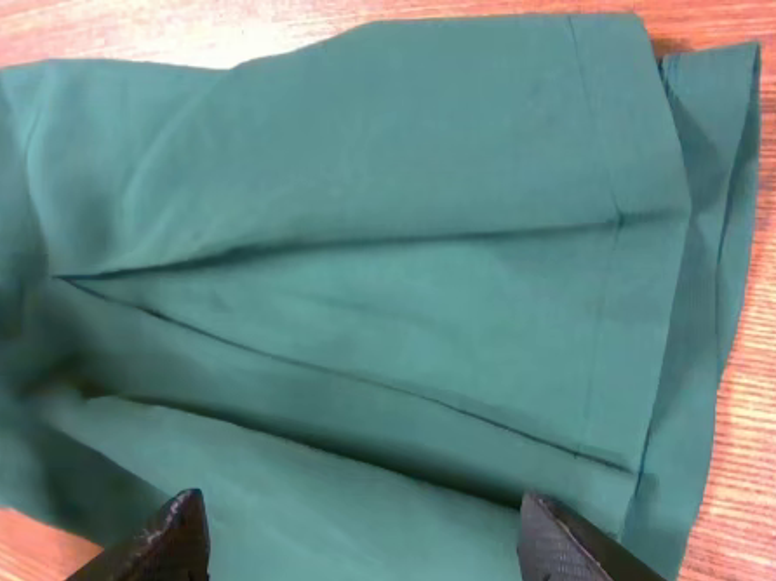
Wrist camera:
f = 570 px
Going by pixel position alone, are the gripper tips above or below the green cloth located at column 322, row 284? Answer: below
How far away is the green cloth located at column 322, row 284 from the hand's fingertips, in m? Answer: roughly 0.158 m
